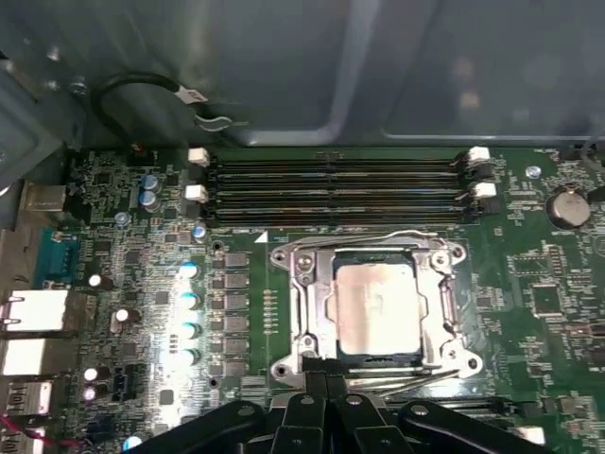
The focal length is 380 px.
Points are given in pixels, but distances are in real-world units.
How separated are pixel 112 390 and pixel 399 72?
18.8cm

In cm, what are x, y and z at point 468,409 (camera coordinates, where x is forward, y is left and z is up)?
(17.9, -8.1, -8.5)

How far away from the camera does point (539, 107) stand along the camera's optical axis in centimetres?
18.6

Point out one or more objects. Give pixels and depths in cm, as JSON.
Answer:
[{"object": "silver-grey square cpu", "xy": [375, 306], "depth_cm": 18.4}]

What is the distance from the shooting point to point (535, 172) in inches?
8.42

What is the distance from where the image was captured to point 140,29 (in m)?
0.14

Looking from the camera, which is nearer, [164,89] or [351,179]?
[164,89]

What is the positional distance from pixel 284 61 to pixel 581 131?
17.6 centimetres

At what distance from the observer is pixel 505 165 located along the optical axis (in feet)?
0.71

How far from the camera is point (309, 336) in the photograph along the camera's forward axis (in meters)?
0.18

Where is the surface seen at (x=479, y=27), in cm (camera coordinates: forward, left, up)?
(13.7, -6.6, 7.5)

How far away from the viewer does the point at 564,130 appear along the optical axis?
209 mm

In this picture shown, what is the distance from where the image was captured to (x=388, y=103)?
18.1 centimetres

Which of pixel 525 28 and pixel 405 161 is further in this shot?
pixel 405 161

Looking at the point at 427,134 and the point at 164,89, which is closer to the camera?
the point at 164,89

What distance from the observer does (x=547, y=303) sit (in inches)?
7.72

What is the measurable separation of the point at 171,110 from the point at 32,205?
7.8cm

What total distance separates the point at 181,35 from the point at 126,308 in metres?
0.13
